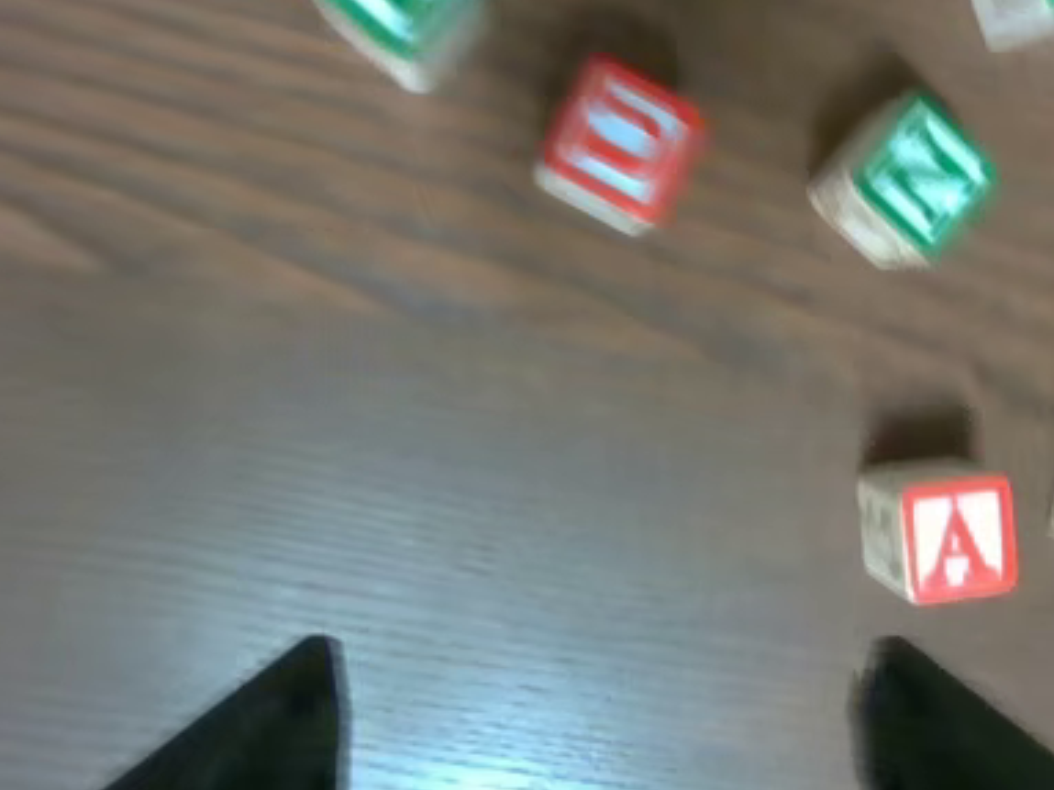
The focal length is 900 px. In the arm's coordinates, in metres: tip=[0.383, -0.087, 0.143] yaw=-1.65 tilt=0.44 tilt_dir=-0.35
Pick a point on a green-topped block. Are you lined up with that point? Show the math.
Green-topped block: at (904, 188)
Where the gripper would land: (519, 478)
Gap right in the picture ≈ 0.092 m
Gap up in the picture ≈ 0.077 m
Picture right, in the arm's axes = (cos(yaw), sin(yaw)) = (cos(-1.65), sin(-1.65)) = (-0.079, -0.997)
Picture up, in the arm's axes = (-sin(yaw), cos(yaw)) = (0.997, -0.079)
Move = gap right · picture right + gap up · picture up = 0.092 · (-0.079, -0.997) + 0.077 · (0.997, -0.079) = (0.070, -0.098) m
Target = tip + move = (0.383, -0.087) + (0.070, -0.098) = (0.453, -0.185) m
Distance to move = √(0.070² + (-0.098)²) = 0.120 m
Lined up (within 0.02 m)? 0.120 ≥ 0.02, so no
